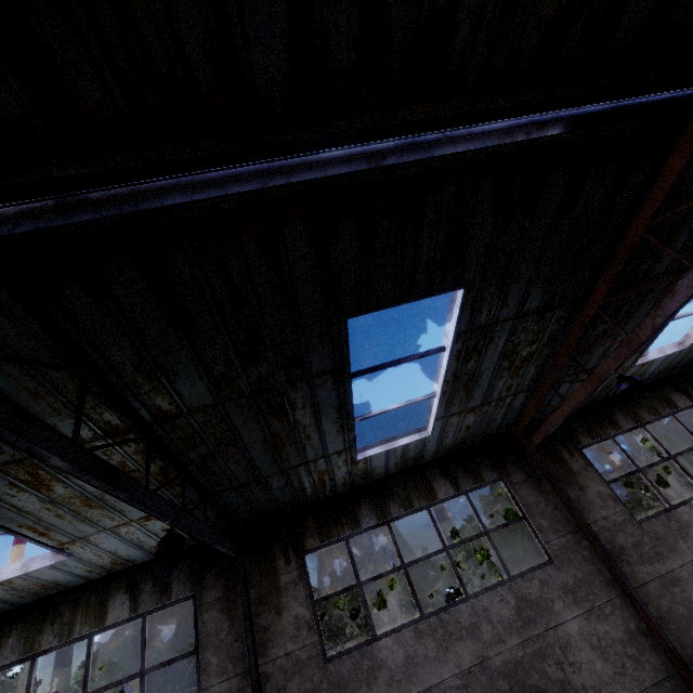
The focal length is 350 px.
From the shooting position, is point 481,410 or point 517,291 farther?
point 481,410

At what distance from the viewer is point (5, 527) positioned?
571cm

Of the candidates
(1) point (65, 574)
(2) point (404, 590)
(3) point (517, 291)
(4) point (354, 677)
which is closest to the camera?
(3) point (517, 291)

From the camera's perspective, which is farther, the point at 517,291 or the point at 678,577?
the point at 678,577

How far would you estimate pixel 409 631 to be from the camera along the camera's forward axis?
733cm

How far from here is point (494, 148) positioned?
3885 mm

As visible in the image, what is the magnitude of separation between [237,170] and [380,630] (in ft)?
305

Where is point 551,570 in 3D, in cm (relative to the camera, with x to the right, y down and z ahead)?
(470, 512, 794)

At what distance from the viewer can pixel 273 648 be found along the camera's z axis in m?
7.22

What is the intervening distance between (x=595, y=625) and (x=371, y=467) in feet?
18.4

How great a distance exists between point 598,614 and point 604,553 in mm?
1224

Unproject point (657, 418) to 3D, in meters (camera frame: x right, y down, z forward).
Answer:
(9.19, 2.13, 10.23)

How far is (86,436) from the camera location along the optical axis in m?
4.91

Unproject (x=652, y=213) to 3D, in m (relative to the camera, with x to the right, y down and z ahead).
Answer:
(4.56, -1.98, 5.16)

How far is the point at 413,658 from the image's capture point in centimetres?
707

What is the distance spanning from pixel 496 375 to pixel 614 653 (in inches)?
238

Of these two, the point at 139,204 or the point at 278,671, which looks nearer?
the point at 139,204

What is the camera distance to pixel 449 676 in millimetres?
6895

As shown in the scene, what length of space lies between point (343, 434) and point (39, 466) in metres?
4.87

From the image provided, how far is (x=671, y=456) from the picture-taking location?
31.3ft

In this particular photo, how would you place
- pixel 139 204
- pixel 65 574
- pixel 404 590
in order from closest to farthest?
1. pixel 139 204
2. pixel 65 574
3. pixel 404 590

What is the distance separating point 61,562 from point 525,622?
975cm

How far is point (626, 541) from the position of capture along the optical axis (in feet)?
27.1
